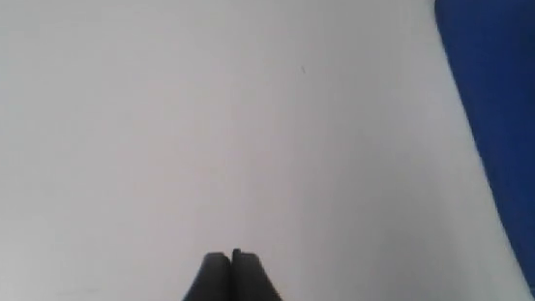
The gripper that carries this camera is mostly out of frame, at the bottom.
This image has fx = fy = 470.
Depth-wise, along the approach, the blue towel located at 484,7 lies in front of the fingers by 33.2 centimetres.
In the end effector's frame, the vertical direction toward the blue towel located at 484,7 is up.
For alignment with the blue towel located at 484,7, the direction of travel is right.
